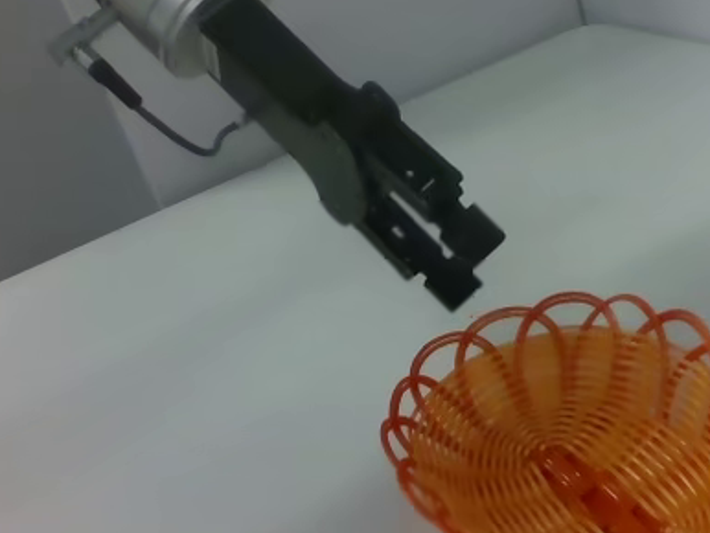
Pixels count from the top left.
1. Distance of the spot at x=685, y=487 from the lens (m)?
0.378 m
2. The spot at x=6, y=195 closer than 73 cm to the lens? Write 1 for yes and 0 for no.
0
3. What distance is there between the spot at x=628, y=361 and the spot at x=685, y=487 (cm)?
6.5 cm
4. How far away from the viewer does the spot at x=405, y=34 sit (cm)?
94.7 cm
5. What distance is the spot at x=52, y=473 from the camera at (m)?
0.566 m
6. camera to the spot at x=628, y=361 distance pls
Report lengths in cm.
42.9 cm
